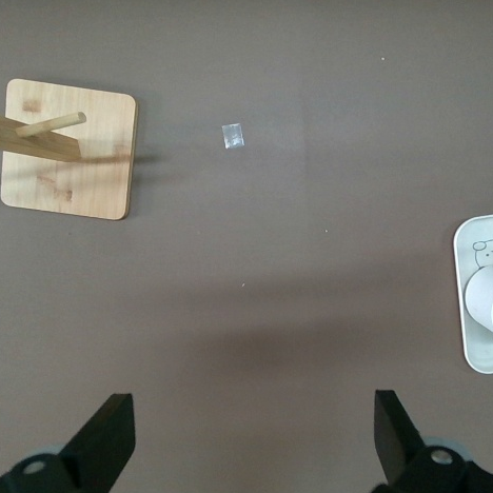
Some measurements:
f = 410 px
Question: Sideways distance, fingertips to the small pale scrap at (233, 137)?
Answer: 0.054 m to the left

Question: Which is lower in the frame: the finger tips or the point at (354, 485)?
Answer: The point at (354, 485)

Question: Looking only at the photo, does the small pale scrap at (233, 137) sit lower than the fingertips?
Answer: No

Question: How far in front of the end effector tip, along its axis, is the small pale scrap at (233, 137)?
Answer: About 0.379 m

